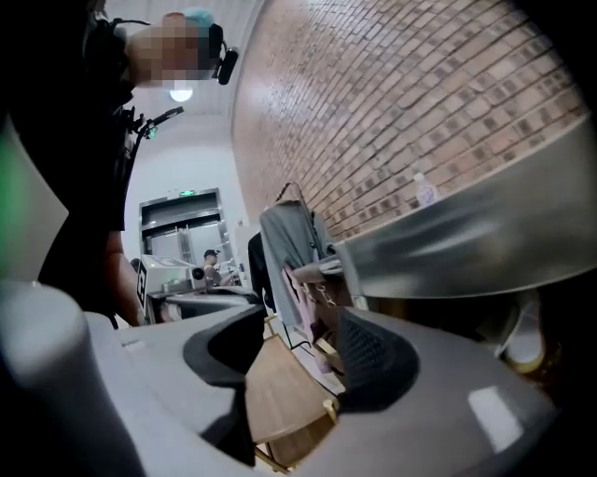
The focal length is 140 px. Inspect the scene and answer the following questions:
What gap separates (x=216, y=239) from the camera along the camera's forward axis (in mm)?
2804

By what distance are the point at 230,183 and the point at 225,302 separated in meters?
3.54

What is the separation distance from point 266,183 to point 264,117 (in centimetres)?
78.3

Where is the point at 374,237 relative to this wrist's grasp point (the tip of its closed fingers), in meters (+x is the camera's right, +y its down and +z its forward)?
(0.082, -0.054, 0.027)

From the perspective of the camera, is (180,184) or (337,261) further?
(180,184)

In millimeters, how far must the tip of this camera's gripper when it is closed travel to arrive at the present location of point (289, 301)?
446

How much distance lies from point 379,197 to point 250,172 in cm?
216.3

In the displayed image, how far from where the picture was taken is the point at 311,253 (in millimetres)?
702

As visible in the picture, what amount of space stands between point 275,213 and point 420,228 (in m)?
0.63

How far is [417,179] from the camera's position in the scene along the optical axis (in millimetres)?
356

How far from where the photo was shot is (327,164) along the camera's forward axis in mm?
764

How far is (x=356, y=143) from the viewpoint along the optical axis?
0.57 metres

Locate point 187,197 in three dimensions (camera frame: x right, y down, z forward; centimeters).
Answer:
(-246.4, -88.6, 254.6)

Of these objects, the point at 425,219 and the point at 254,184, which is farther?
the point at 254,184

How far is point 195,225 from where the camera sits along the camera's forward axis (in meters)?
2.66

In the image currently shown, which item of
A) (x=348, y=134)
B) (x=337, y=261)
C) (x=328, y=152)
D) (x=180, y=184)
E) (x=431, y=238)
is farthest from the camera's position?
(x=180, y=184)

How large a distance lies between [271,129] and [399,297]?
5.451ft

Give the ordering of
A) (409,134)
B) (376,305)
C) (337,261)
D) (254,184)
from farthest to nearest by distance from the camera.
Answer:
(254,184) > (409,134) > (337,261) > (376,305)

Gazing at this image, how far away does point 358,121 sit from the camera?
1.705ft

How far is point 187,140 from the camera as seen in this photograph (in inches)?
102.73

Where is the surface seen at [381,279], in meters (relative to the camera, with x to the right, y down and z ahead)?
(0.086, 0.043, 0.134)

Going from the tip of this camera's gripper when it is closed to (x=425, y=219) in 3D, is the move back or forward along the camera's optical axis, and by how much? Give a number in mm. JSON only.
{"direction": "back", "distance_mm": 19}

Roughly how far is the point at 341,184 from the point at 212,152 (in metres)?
3.77

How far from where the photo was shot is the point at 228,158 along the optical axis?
3055 millimetres

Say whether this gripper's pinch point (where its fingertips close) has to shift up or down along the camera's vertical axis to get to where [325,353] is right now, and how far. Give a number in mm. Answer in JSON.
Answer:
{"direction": "down", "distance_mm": 208}

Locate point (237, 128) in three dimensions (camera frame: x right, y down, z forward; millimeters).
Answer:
(-1378, -2406, 2460)

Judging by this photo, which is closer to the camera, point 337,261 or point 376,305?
point 376,305
